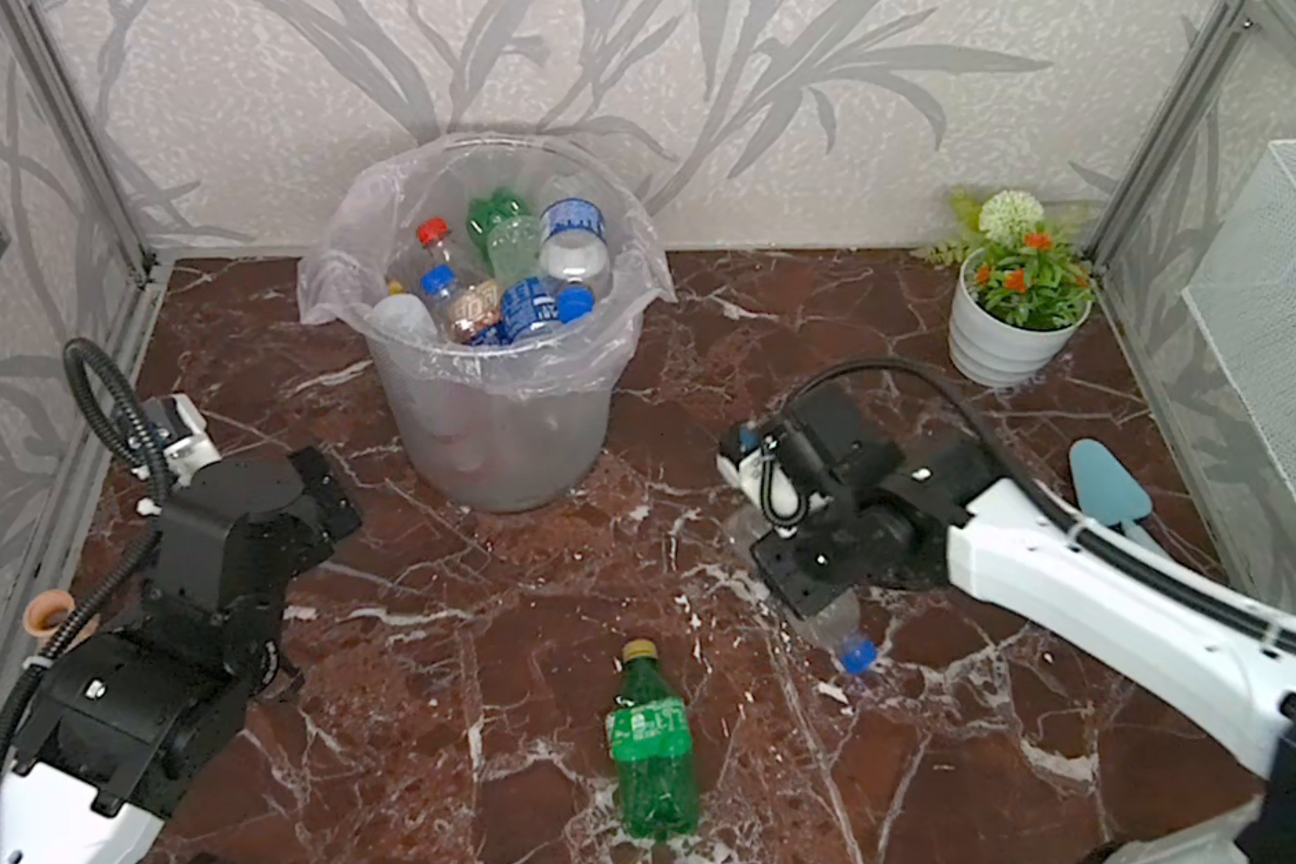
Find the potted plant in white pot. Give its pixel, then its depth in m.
(1025, 290), 0.989 m
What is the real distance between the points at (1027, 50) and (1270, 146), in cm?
31.6
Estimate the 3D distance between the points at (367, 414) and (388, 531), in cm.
14.5
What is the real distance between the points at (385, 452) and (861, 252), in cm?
62.1
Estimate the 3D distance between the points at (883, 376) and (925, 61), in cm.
34.0
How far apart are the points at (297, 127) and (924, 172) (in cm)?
72.5
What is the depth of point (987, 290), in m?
1.032
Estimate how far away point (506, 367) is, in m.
0.782
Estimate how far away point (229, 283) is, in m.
1.216
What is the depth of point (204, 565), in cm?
50.4
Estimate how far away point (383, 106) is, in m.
1.110
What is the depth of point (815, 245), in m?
1.254
